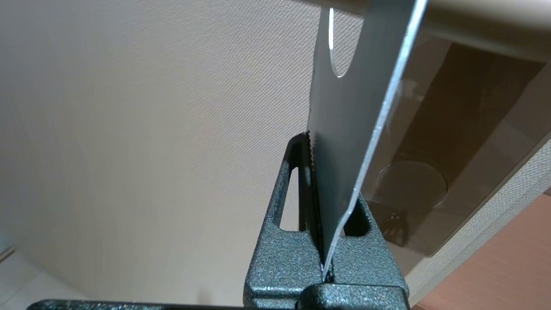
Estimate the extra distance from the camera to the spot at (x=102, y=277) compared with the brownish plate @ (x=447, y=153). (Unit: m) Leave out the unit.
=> 0.523
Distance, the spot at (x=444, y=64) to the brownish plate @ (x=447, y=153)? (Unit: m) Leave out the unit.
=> 0.047
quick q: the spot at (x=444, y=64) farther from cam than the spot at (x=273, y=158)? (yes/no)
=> No
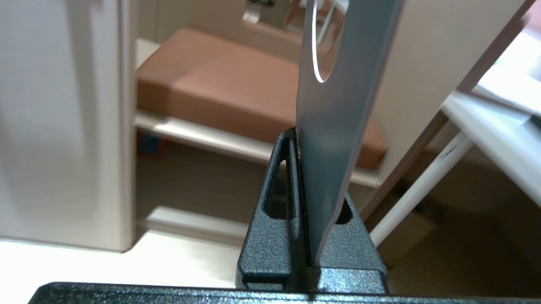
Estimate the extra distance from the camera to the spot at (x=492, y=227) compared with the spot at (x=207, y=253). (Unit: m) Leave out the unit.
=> 0.678
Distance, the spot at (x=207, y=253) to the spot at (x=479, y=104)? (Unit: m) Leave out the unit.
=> 0.866
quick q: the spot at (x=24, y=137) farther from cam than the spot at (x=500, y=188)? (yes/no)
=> No
